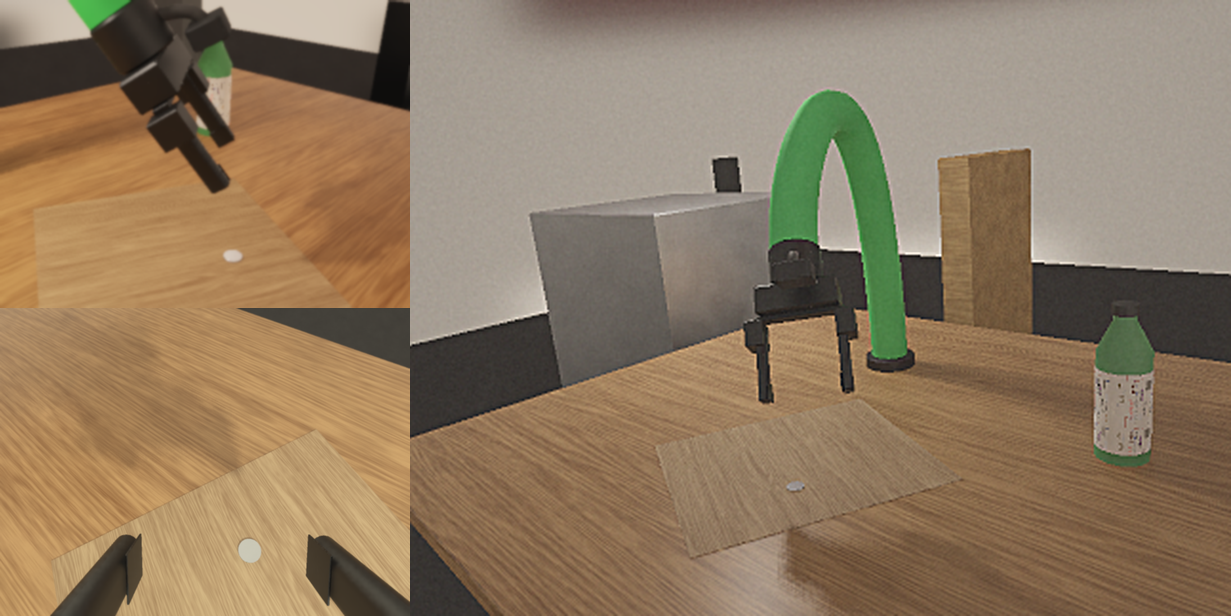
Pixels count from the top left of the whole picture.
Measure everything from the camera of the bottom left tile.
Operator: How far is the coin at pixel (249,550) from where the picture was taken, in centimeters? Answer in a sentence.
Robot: From where the picture was taken, the coin at pixel (249,550) is about 22.6 cm away.
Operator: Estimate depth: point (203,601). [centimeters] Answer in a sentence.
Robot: Looking through the camera, point (203,601) is about 21.2 cm away.
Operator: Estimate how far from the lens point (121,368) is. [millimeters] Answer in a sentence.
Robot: The depth of point (121,368) is 371 mm.
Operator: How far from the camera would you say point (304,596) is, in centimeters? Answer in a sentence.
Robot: In camera coordinates, point (304,596) has a depth of 20.6 cm.
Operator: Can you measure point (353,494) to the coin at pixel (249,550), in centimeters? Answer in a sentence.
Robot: The estimated distance from the coin at pixel (249,550) to point (353,494) is 12.4 cm.
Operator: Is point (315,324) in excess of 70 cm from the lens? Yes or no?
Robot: Yes.
